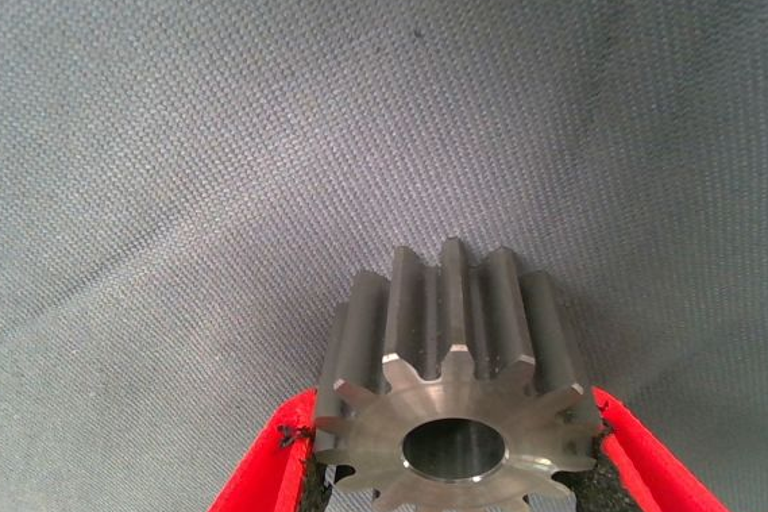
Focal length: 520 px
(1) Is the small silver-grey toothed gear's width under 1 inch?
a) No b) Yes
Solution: a
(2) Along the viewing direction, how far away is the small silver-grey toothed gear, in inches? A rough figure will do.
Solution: 3 inches
